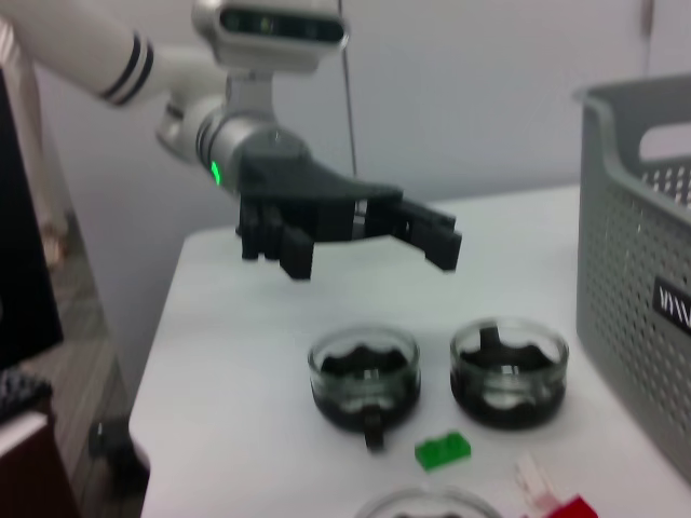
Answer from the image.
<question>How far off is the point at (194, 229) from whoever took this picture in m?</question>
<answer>About 0.85 m.</answer>
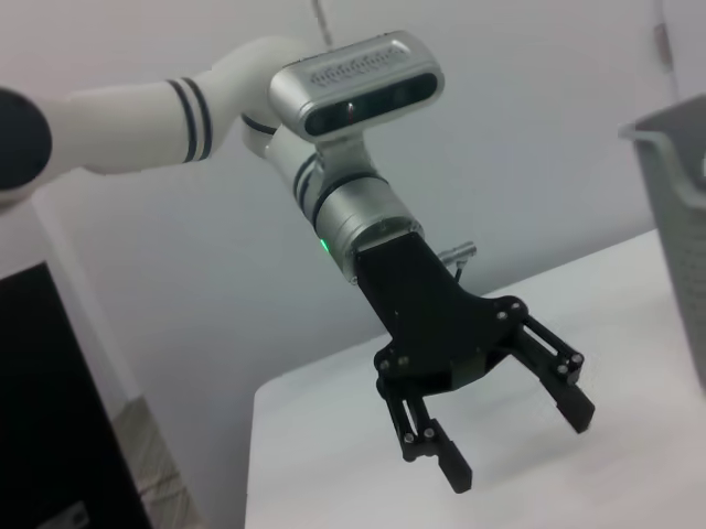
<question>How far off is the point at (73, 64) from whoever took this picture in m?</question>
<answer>About 0.77 m.</answer>
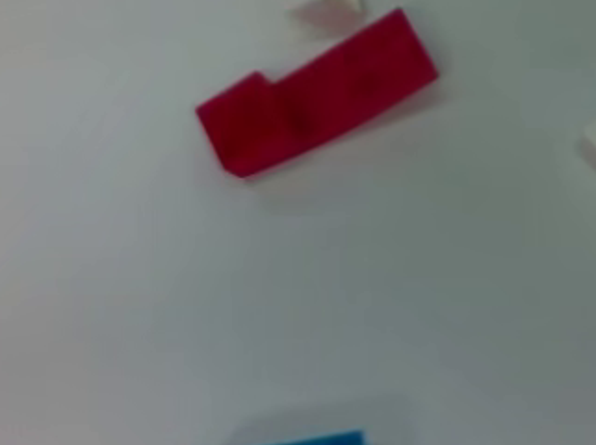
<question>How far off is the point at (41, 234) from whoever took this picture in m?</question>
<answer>About 0.23 m.</answer>
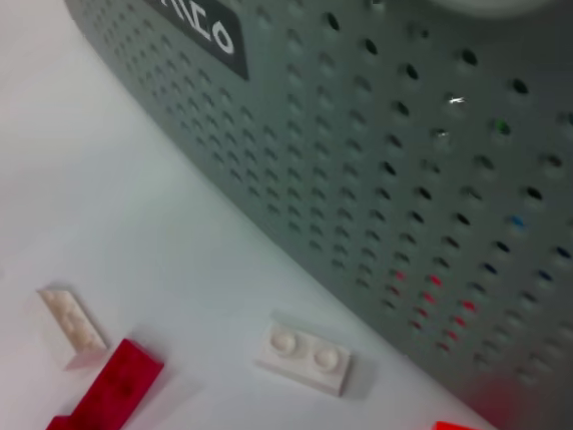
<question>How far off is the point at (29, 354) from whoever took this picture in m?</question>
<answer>About 0.22 m.</answer>
